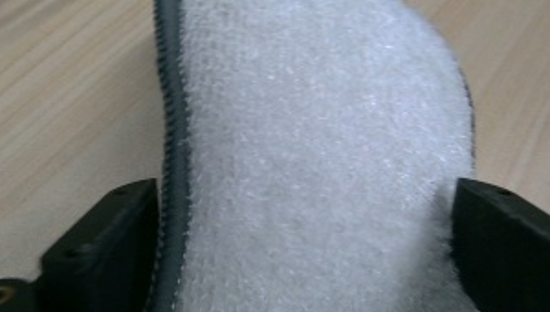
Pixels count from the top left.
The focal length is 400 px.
1. Identify the one closer to the camera: the spot at (134, 98) or the spot at (321, 215). Tell me briefly.
The spot at (321, 215) is the nearer one.
2. Identify the one closer to the camera: the spot at (63, 250) or the spot at (281, 230). Tell me briefly.
The spot at (63, 250) is the nearer one.
3. Identify the one closer to the camera: the spot at (528, 81) or the spot at (286, 204). Tell me briefly.
The spot at (286, 204) is the nearer one.
4. Looking at this photo, what's the depth of the spot at (310, 259)? Roughly is fine. Tell me briefly.
3 inches, roughly.
5. Can you measure the spot at (528, 81) to the spot at (134, 98)? Roughly is fine. Tell me briefly.
It comes to 5 inches.
